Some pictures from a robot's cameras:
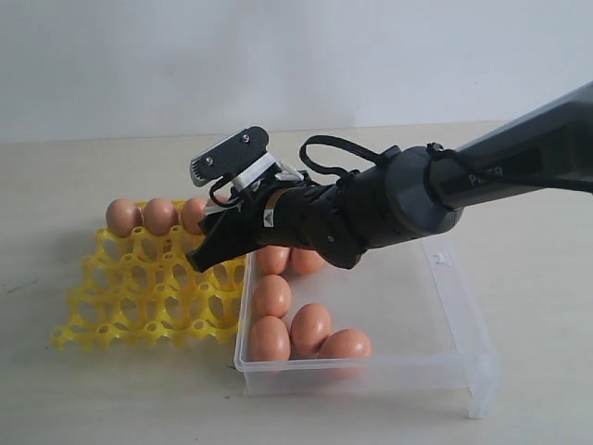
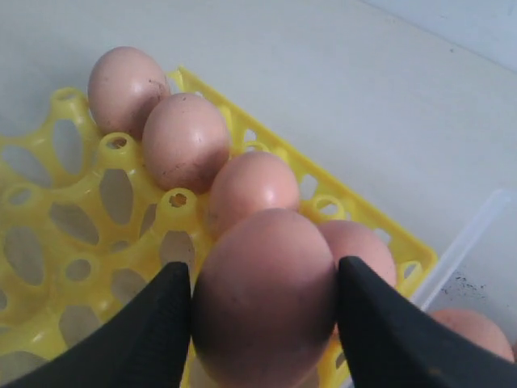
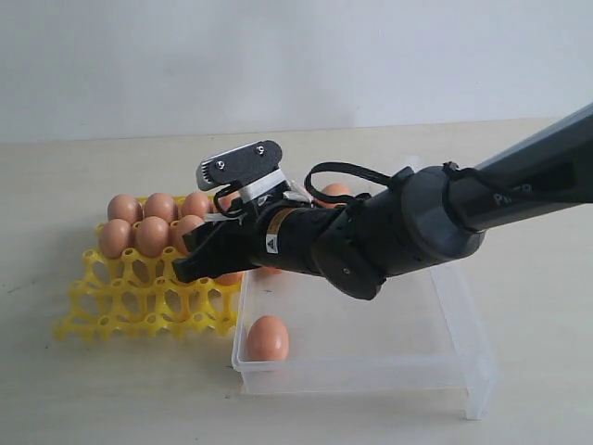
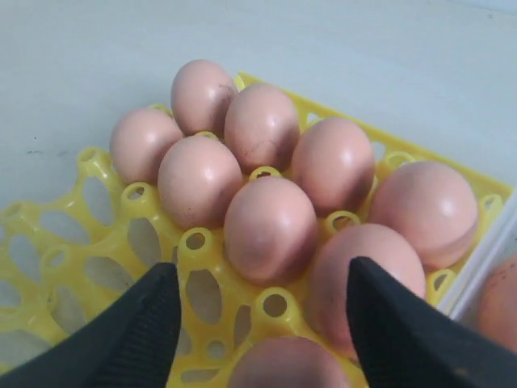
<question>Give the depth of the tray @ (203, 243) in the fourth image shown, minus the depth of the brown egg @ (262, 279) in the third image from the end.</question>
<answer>8.3 centimeters</answer>
